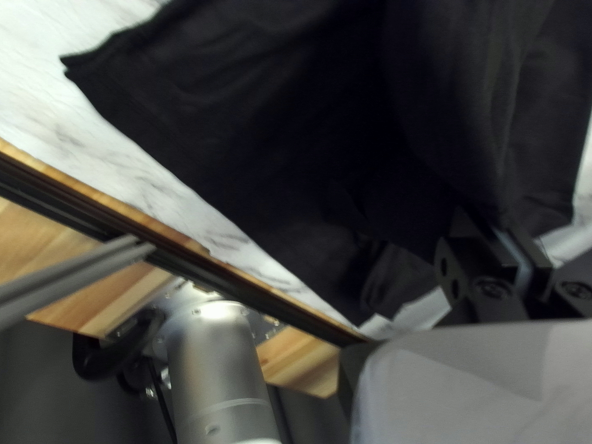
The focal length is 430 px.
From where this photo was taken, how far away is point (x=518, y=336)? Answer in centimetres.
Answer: I'd estimate 7.7 centimetres.
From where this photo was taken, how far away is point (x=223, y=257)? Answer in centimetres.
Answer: I'd estimate 42.7 centimetres.
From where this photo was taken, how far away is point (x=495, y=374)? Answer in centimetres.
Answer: I'd estimate 7.0 centimetres.
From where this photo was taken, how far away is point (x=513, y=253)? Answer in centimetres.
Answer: I'd estimate 12.1 centimetres.
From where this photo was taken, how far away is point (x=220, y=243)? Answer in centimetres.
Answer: I'd estimate 41.2 centimetres.
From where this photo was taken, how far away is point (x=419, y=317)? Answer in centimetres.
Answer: I'd estimate 66.2 centimetres.
